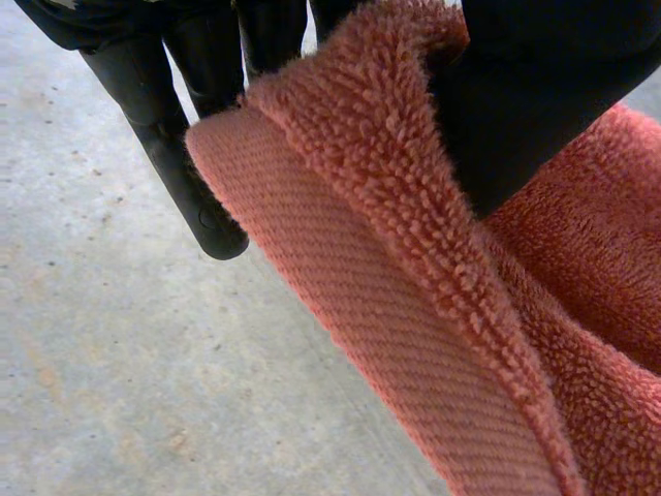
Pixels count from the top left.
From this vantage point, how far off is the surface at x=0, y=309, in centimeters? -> approximately 59.0 cm
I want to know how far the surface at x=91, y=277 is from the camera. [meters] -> approximately 0.631 m
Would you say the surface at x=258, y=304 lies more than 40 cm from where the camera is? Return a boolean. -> true
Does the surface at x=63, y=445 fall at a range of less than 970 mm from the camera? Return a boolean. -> true
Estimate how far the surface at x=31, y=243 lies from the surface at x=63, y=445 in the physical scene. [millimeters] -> approximately 308 mm
